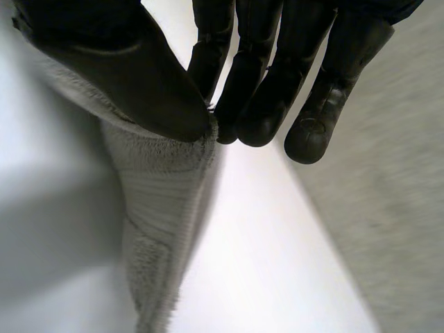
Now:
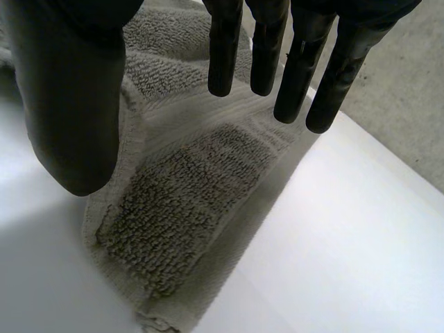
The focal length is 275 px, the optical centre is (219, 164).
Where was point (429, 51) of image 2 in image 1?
[367, 151]
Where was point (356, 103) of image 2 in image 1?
[302, 169]
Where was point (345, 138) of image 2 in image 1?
[279, 198]
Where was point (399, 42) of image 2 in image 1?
[349, 134]
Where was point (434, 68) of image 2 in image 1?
[367, 166]
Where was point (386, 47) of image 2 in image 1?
[338, 133]
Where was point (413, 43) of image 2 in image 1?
[358, 139]
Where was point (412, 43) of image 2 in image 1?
[358, 139]
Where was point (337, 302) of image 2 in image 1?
out of view
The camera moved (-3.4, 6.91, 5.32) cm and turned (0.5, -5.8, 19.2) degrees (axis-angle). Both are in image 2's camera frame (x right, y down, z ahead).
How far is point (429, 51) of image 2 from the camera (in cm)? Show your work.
Same point in image 1: (367, 151)
Lens distortion: small
With the camera's turn undone = (367, 151) rotated by (-0.5, 5.8, -19.2) degrees = (391, 97)
Shift in y = 97 - 51 = 46 px
Pixels from centre = 97 - 164 = -67 px
Depth = (focal length × move down - pixels from centre × move ahead) / shift = (275 × 6.91 - (-67) × 5.32) / 46 = (1900.25 - (-356.44)) / 46 = 2256.69 / 46 = 49.1 cm
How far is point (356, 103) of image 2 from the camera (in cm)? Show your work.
Same point in image 1: (302, 169)
Lens distortion: small
With the camera's turn undone = (302, 169) rotated by (-0.5, 5.8, -19.2) degrees = (330, 138)
Shift in y = 138 - 103 = 35 px
Pixels from centre = 138 - 164 = -26 px
Depth = (focal length × move down - pixels from centre × move ahead) / shift = (275 × 6.91 - (-26) × 5.32) / 35 = (1900.25 - (-138.32)) / 35 = 2038.57 / 35 = 58.2 cm
